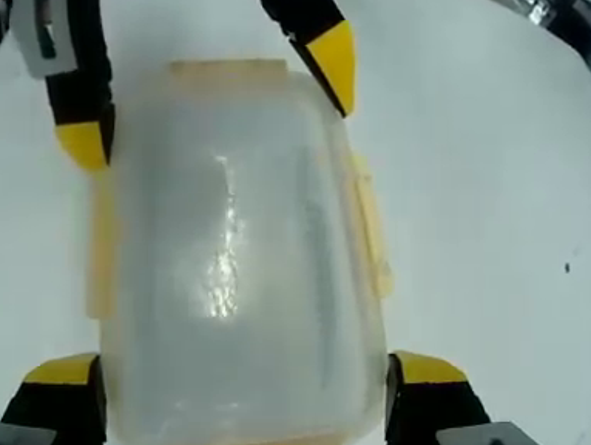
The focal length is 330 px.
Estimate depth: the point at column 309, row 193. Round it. about 17 centimeters
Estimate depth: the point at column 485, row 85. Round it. about 32 centimeters
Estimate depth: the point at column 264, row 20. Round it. about 27 centimeters
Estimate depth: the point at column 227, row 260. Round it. about 15 centimeters
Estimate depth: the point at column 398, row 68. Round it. about 29 centimeters
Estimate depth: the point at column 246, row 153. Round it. about 17 centimeters
